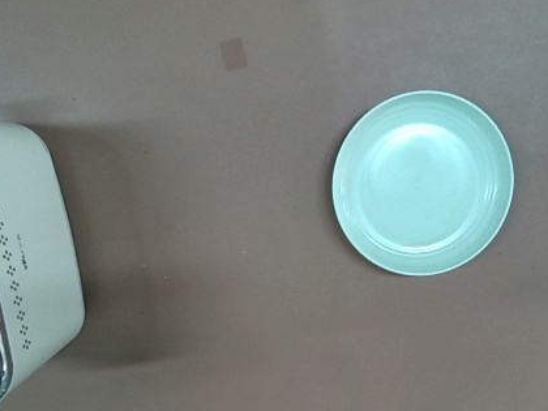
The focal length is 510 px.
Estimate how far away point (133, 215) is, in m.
0.566
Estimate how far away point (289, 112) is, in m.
0.550
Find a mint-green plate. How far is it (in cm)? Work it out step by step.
Location: (423, 179)
Edges: (423, 91), (423, 274)
Size in pixels = 274 - 91 = 183 px
Physical size: about 19.9 cm
Distance from the camera = focal length * physical size / size in pixels = 510 * 19.9 / 183 = 55.5 cm
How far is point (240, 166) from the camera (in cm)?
56.0
